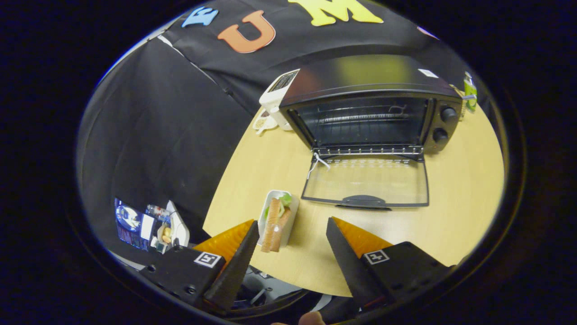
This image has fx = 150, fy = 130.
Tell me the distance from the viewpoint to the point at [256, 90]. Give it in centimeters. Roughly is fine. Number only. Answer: 75
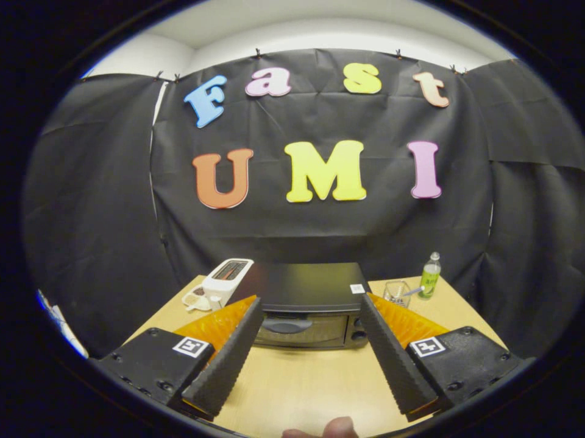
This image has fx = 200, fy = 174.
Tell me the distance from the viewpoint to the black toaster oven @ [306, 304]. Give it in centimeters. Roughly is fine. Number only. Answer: 39
